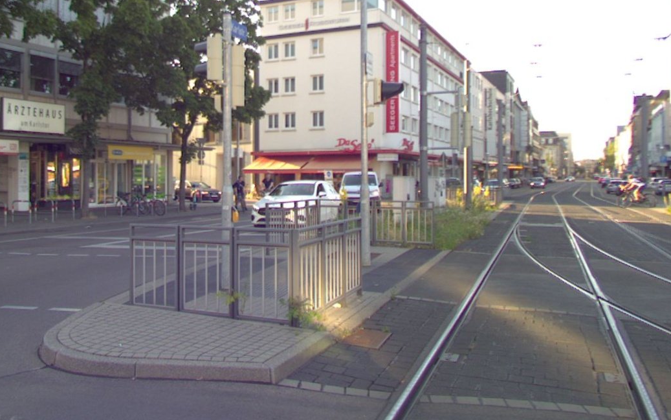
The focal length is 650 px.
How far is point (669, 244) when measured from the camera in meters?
17.7

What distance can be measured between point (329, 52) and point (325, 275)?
42.4 m

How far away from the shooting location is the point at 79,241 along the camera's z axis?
1751cm

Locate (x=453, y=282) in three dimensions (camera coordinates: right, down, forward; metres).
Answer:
(1.72, 1.04, 10.24)

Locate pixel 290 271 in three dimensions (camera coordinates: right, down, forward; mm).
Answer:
(-736, 963, 10536)

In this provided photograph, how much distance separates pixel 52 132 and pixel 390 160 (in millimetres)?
27912

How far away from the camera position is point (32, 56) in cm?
2596

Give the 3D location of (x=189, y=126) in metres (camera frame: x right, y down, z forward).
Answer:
(-7.58, -4.26, 32.91)

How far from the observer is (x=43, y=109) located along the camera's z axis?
80.8ft

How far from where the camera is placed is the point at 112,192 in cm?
3190

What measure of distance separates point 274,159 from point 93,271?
40.9 metres

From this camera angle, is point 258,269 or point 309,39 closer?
point 258,269

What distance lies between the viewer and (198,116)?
2741 centimetres

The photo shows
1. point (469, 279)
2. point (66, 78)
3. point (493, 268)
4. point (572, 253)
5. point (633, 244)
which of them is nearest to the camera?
point (469, 279)

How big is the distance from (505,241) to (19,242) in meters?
13.3

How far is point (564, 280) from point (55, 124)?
2136 centimetres

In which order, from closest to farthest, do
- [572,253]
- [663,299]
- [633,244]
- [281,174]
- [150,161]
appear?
[663,299], [572,253], [633,244], [150,161], [281,174]

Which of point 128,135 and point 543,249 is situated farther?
point 128,135

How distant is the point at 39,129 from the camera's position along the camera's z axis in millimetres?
24532

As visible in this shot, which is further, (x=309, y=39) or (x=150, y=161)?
(x=309, y=39)

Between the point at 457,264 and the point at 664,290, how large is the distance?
3391 mm

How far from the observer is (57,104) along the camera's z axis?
90.6 feet

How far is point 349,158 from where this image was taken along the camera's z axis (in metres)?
48.9
